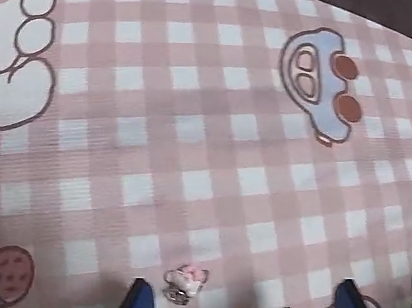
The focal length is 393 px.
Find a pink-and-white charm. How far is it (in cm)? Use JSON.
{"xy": [184, 280], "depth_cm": 14.6}
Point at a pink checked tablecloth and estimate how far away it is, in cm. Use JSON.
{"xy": [180, 135], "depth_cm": 15.8}
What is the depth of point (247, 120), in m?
0.170
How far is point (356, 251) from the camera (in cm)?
17.5
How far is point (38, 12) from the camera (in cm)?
14.6
